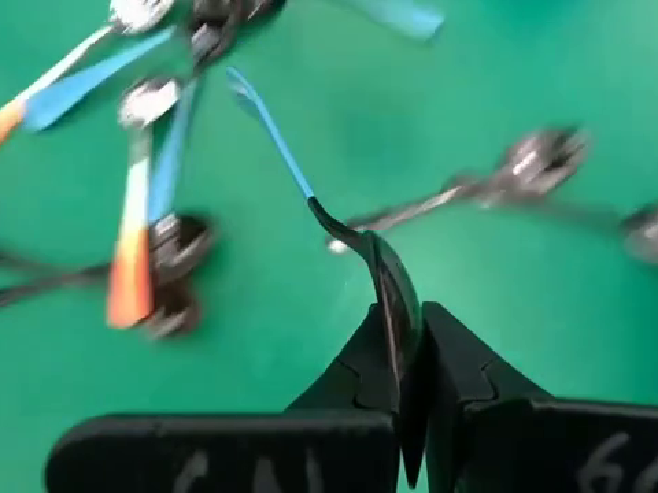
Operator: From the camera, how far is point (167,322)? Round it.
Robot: ~27 centimetres.
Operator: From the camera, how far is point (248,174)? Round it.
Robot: ~29 centimetres.
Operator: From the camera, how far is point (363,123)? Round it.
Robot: ~30 centimetres.
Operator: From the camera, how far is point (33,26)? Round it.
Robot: ~32 centimetres.
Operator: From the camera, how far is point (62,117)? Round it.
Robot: ~30 centimetres.
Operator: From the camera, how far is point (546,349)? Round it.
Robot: ~26 centimetres.
